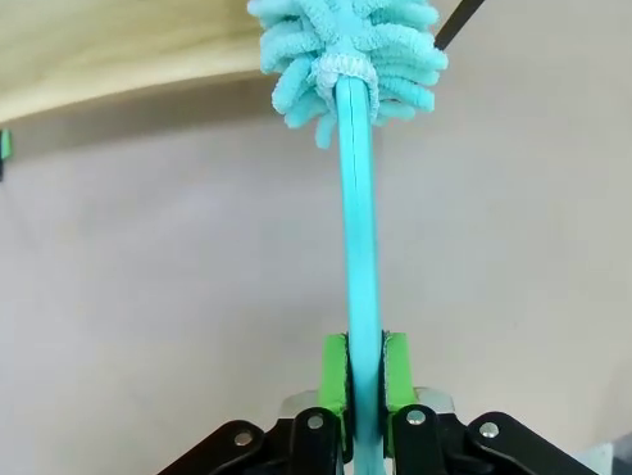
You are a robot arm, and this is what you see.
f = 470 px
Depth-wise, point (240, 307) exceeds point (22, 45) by 6.6 inches.
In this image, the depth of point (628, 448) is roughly 56.2 inches.
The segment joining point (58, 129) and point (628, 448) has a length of 80.7 inches.
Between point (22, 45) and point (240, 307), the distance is 11.3 inches.
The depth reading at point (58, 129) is 16.2 inches.
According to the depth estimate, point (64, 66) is 10.1 inches from the camera.
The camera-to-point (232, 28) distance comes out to 10.3 inches.
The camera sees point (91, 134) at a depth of 16.3 inches.
